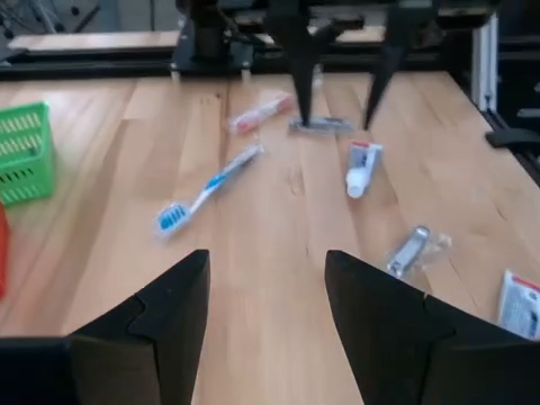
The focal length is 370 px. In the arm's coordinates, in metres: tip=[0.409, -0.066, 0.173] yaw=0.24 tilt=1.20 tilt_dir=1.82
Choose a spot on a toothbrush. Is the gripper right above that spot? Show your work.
Toothbrush: at (174, 217)
Going straight down, the gripper lands: below the image
Gap right in the image ≈ -0.072 m
Gap up in the image ≈ 0.181 m
Image right, in the arm's axes = (cos(yaw), sin(yaw)) = (cos(0.24), sin(0.24)) = (0.971, 0.238)
Image up, in the arm's axes = (-sin(yaw), cos(yaw)) = (-0.238, 0.971)
Move = gap right · image right + gap up · image up = -0.072 · (0.971, 0.238) + 0.181 · (-0.238, 0.971) = (-0.113, 0.159) m
New position = tip + move = (0.409, -0.066) + (-0.113, 0.159) = (0.296, 0.093) m
Length of the move = √((-0.113)² + 0.159²) = 0.195 m
Lined up (within 0.02 m)? 0.195 ≥ 0.02, so no
